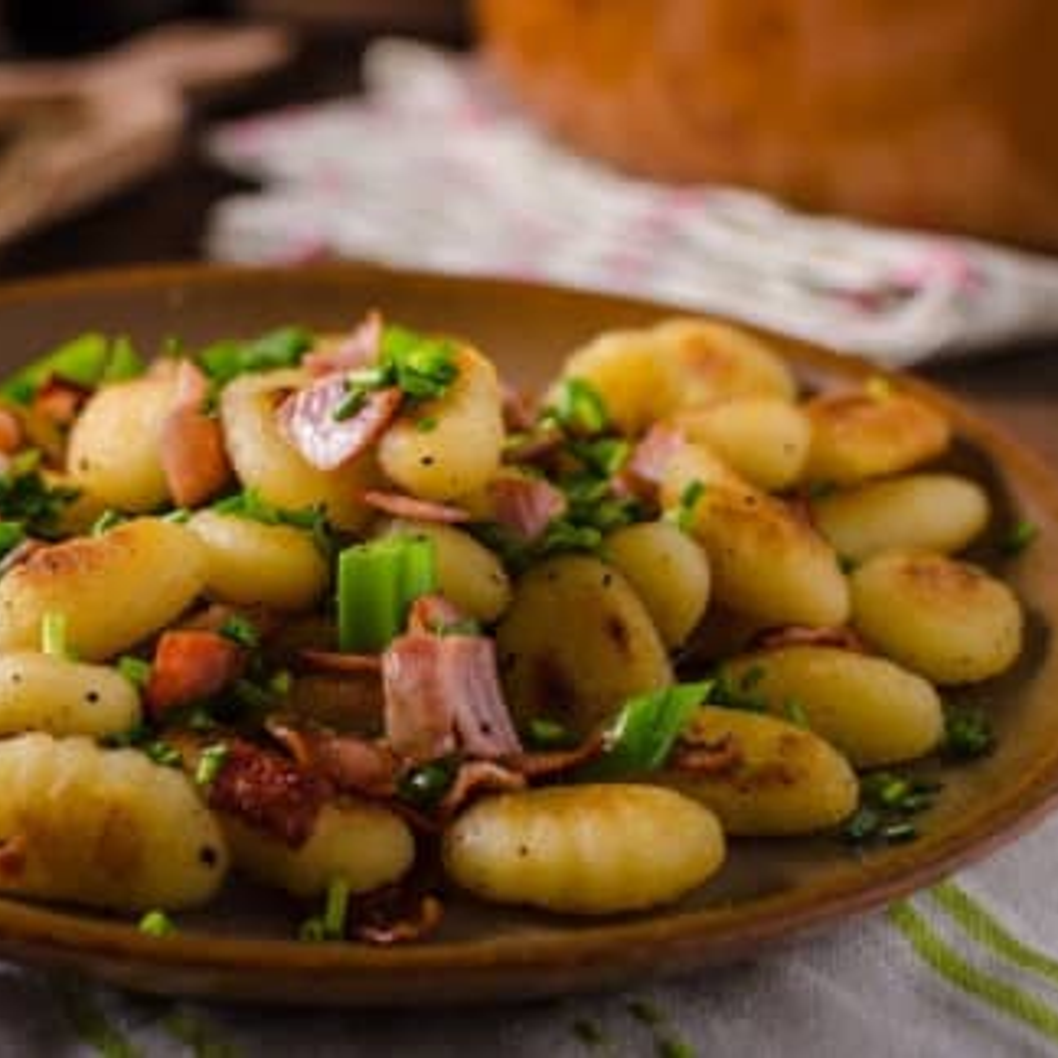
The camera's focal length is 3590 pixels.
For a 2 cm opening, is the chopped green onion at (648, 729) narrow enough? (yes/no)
yes
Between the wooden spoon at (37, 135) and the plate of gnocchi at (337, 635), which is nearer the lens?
plate of gnocchi
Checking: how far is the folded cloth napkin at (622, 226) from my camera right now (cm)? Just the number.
81.2
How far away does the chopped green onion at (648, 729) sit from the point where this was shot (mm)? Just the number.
500
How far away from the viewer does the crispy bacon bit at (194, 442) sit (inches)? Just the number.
21.0
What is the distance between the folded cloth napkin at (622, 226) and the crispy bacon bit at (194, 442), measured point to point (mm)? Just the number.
299
